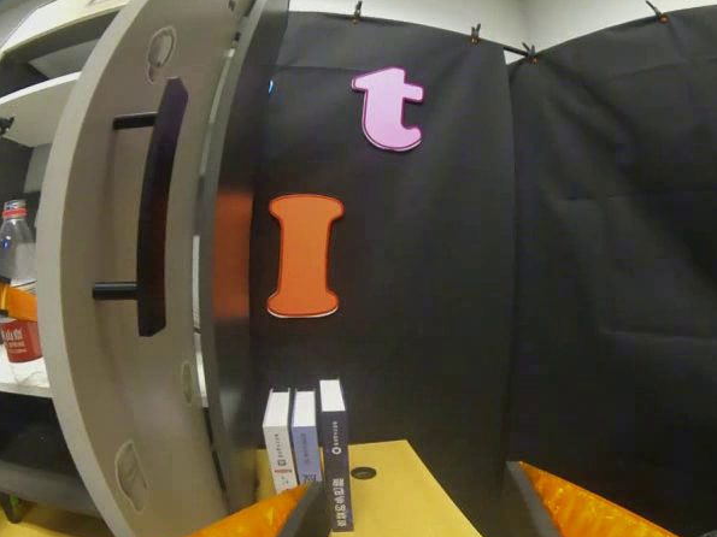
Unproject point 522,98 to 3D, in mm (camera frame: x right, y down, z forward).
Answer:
(507, -655, 1068)

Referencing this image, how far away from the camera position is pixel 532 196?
1018mm

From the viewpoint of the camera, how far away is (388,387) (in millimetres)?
987

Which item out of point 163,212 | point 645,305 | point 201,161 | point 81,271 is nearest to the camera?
point 81,271

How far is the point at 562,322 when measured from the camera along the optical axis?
89.7cm

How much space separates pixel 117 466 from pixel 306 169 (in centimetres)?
89.8

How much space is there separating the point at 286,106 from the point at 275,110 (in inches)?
1.23

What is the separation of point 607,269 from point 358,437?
2.757ft

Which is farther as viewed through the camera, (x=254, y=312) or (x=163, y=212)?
(x=254, y=312)

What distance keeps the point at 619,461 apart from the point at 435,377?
57.5 centimetres

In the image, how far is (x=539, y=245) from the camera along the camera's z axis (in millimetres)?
985

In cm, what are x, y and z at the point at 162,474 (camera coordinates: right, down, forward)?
(-15.8, 16.9, 22.6)

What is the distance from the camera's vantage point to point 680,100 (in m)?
0.614

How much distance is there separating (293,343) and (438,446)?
0.547 m

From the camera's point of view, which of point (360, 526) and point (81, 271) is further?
point (360, 526)

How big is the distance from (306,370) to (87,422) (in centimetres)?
84.2

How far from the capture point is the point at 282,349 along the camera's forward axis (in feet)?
3.086

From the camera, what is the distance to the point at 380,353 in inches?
38.83

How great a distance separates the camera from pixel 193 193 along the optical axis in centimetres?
38.8

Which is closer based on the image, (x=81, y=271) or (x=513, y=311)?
(x=81, y=271)

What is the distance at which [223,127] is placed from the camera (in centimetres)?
40.1

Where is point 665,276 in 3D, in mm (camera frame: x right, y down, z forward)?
(687, -6, 668)

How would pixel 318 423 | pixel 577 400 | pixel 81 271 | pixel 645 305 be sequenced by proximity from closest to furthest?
pixel 81 271, pixel 318 423, pixel 645 305, pixel 577 400
